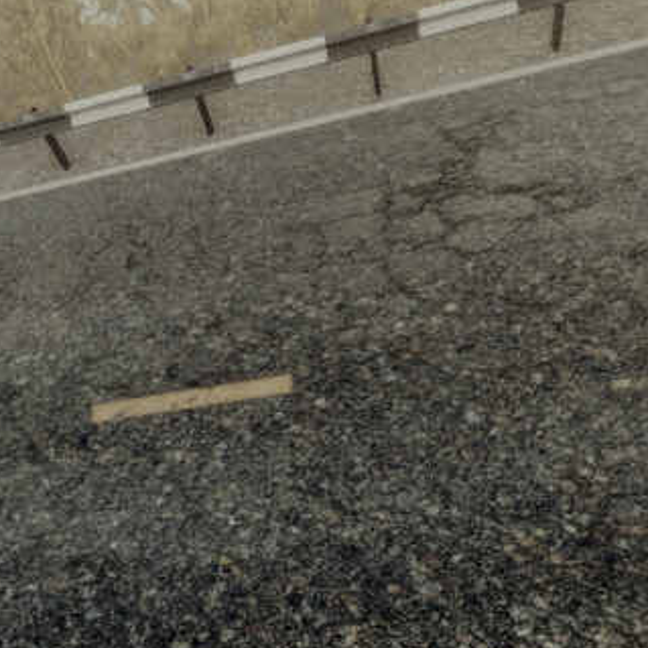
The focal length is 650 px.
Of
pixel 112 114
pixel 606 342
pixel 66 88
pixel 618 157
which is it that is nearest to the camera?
pixel 606 342

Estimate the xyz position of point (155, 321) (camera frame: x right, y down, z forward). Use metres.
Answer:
(-1.61, 0.00, 5.97)

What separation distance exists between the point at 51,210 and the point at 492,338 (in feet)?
17.4

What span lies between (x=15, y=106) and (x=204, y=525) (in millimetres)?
7967

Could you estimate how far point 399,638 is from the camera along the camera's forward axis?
13.1 feet

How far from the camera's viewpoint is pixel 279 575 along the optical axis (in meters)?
4.33

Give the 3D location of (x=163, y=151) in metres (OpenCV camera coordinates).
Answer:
(-2.05, -2.13, 8.08)

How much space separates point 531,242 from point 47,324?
4.55 m

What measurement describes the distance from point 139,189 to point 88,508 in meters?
3.97

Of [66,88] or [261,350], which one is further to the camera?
[66,88]

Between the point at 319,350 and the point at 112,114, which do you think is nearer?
the point at 319,350

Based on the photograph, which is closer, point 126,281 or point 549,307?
point 549,307

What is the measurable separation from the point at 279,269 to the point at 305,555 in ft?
9.00

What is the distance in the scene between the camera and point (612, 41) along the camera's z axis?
25.2 feet

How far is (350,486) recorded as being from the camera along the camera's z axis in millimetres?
4643

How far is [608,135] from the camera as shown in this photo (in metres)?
6.49

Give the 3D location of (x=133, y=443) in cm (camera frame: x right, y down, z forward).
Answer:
(-159, 100, 515)

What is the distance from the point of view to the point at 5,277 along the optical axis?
6835 mm

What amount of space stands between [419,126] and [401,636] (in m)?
5.11

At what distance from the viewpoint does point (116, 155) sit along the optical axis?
27.1 feet

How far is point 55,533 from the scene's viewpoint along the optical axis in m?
4.76

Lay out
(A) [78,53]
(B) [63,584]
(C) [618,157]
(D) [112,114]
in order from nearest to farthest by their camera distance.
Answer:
1. (B) [63,584]
2. (C) [618,157]
3. (D) [112,114]
4. (A) [78,53]

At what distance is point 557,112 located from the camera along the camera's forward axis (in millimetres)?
6856
